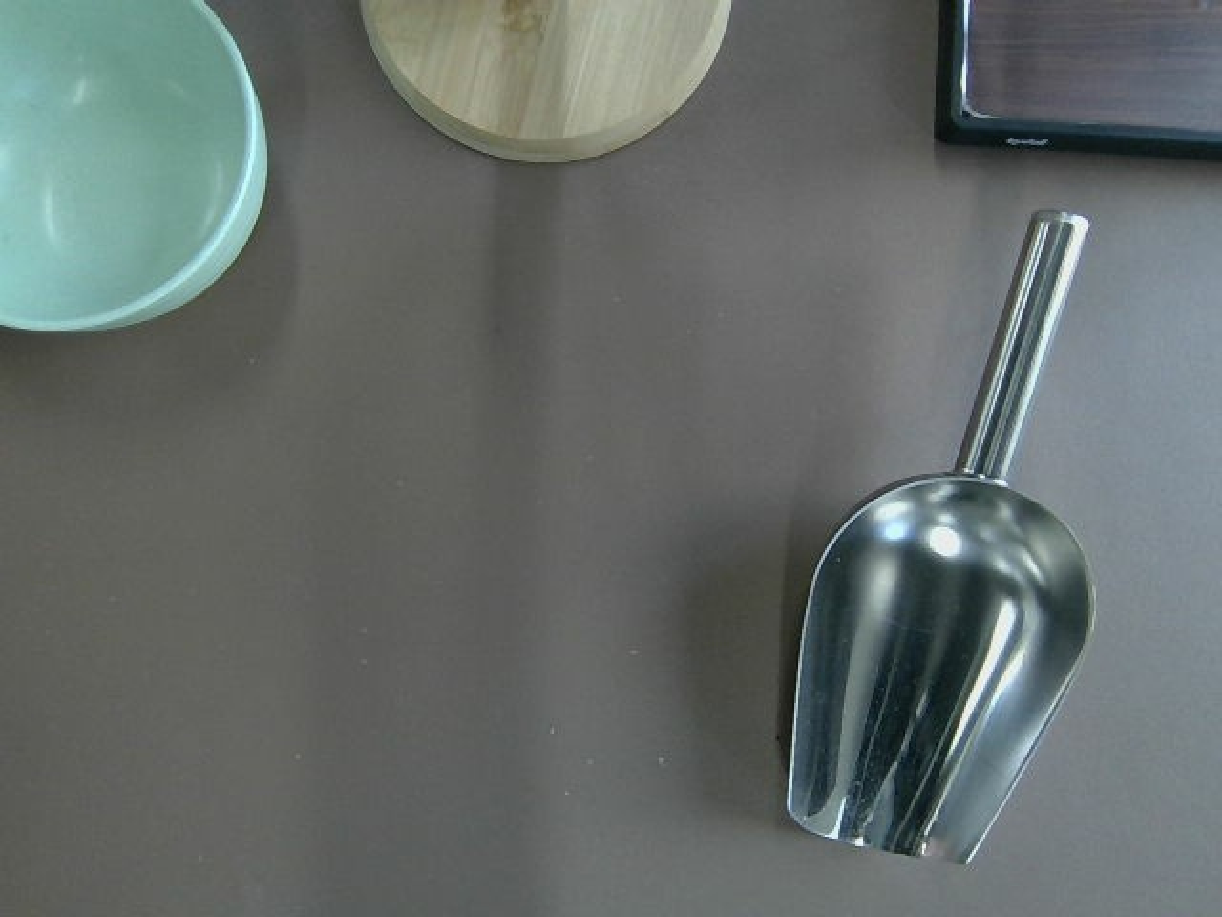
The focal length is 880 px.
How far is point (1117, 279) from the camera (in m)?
0.353
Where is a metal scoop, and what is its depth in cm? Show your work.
Position in the image: (951, 597)
Edges: (882, 491), (1092, 601)
Apparent span = √((1092 - 882)² + (601 - 491)²) = 237 px
True span ≈ 8.0 cm
Depth = focal length × true span / apparent span = 880 × 8.0 / 237 = 29.7 cm
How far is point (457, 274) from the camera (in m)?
0.354
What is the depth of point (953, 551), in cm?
32.0
